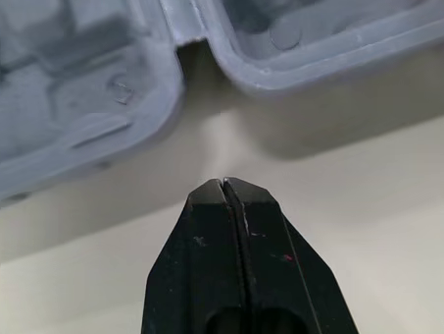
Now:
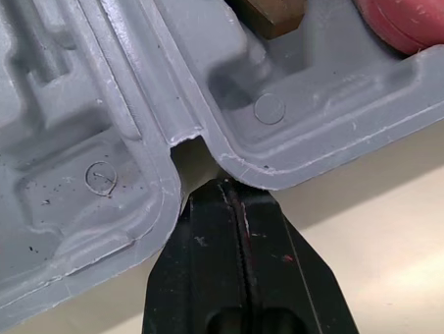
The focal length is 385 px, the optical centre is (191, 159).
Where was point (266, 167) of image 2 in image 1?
moved
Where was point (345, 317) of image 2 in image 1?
on the gripper
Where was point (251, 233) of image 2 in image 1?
on the gripper
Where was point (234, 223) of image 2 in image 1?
on the gripper
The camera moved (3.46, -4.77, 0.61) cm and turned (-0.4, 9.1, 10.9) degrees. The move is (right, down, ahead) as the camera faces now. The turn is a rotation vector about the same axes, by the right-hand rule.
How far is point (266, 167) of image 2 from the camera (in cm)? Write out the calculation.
Same point in image 1: it moved, so can't triangulate
Depth: about 8.1 cm
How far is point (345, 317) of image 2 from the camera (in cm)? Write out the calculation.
Same point in image 1: it moves with the camera, so can't triangulate
Depth: about 5.7 cm
